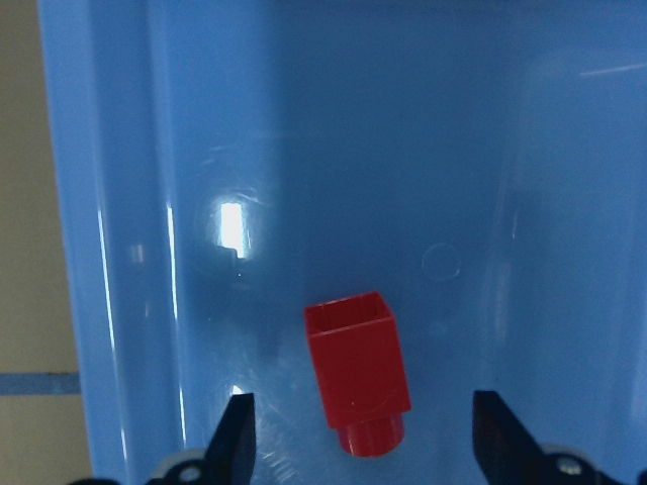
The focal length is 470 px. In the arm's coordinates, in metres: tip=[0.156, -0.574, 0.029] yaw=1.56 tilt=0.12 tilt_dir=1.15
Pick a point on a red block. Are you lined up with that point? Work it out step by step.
Red block: pixel (354, 341)
Where the gripper would land: (358, 401)
Error right in the picture ~ -0.001 m
Error up in the picture ~ 0.023 m
Picture right, in the arm's axes = (cos(yaw), sin(yaw)) = (cos(1.56), sin(1.56)) = (0.011, 1.000)
Picture up, in the arm's axes = (-sin(yaw), cos(yaw)) = (-1.000, 0.011)
Move = error right * picture right + error up * picture up = -0.001 * (0.011, 1.000) + 0.023 * (-1.000, 0.011) = (-0.023, -0.001) m
New position = tip + move = (0.156, -0.574) + (-0.023, -0.001) = (0.133, -0.575) m
Distance to move = sqrt((-0.023)**2 + (-0.001)**2) = 0.023 m
Lined up (within 0.02 m)? 0.023 >= 0.02, so no
